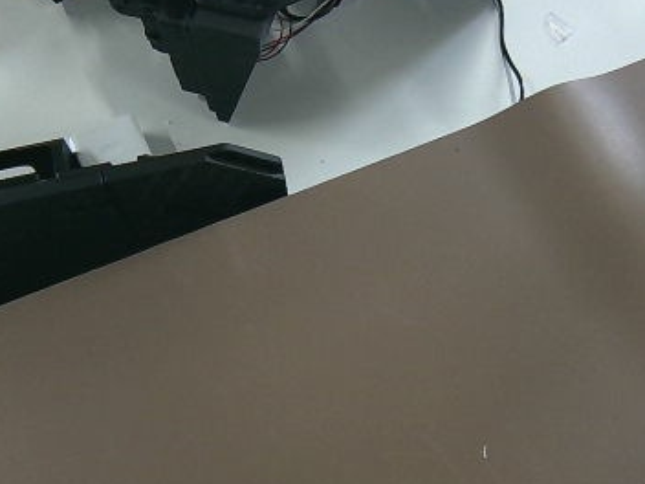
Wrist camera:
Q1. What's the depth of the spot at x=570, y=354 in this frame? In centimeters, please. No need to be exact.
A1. approximately 52 centimetres

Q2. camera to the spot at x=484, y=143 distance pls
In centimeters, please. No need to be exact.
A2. approximately 58 centimetres

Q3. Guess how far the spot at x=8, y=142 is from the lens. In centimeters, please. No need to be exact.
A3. approximately 71 centimetres

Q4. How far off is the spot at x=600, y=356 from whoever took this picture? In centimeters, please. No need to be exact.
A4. approximately 52 centimetres

